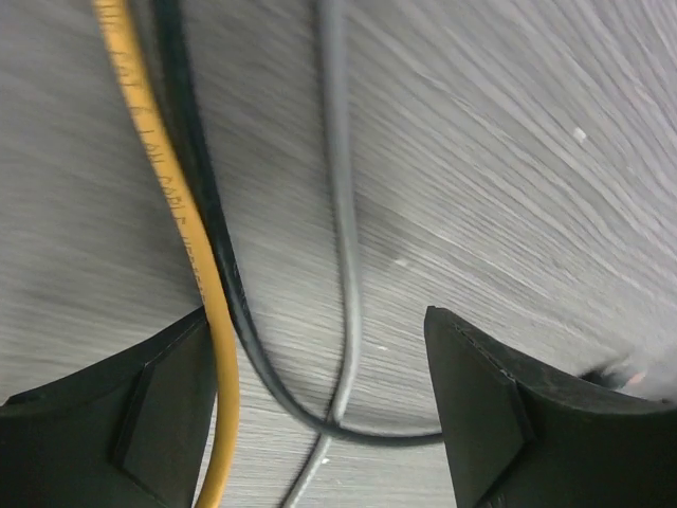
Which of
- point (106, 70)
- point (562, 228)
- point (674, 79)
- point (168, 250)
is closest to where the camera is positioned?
point (106, 70)

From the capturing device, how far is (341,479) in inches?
10.06

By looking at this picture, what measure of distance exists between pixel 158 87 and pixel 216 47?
0.02 m

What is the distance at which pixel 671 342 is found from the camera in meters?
0.28

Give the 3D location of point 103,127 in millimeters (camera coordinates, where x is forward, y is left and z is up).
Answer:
(104, 54, 29)

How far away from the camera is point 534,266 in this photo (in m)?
0.19

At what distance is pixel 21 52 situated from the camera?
0.09m

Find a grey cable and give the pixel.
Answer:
(341,212)

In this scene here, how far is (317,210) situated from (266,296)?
0.04m

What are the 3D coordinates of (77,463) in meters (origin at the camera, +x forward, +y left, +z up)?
(0.063, 0.037, -0.029)

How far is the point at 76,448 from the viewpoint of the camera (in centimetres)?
6.3

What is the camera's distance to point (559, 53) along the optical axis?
0.430ft

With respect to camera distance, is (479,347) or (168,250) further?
(168,250)

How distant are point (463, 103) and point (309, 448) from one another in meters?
0.17

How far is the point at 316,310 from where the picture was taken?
164 millimetres

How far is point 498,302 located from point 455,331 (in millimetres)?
92

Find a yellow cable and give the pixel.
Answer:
(183, 210)

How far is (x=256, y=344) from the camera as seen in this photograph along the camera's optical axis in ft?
0.53

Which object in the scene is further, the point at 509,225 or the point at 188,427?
the point at 509,225
